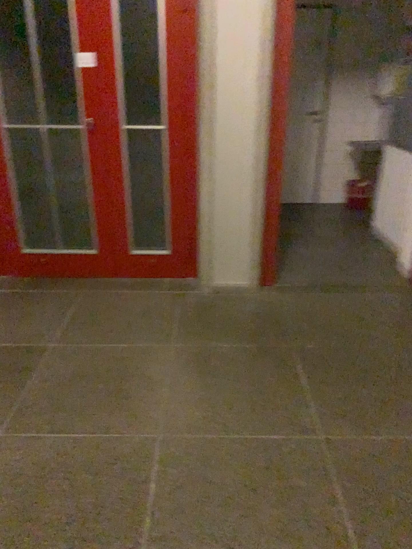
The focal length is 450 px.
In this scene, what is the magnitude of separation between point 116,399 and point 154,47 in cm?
209

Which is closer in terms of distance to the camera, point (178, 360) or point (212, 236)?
point (178, 360)

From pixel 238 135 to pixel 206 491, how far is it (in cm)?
198

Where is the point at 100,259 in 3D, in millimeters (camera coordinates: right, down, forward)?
(-763, -66, 3330)

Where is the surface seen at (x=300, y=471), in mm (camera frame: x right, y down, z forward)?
(358, 765, 1711)

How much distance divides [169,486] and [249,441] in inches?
14.8

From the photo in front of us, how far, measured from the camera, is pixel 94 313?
2.85 metres

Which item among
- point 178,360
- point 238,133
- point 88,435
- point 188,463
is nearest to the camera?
point 188,463

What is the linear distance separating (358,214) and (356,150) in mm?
687

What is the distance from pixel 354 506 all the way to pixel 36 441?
1236mm

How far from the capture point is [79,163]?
10.1 feet

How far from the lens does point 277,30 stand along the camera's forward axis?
2.62 metres

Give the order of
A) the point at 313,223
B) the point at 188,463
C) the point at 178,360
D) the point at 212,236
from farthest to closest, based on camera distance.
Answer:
the point at 313,223
the point at 212,236
the point at 178,360
the point at 188,463

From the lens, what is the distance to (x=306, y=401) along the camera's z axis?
82.1 inches

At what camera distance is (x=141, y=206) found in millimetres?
3207

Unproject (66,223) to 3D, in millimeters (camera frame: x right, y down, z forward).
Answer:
(-994, -326, 3262)

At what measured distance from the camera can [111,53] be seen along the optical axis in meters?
2.82

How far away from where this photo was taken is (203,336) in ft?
8.57

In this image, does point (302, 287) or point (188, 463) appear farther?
point (302, 287)

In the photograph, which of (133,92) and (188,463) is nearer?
(188,463)

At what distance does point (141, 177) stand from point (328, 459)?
2.13m

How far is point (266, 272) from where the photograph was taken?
127 inches

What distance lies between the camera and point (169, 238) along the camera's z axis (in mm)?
3291
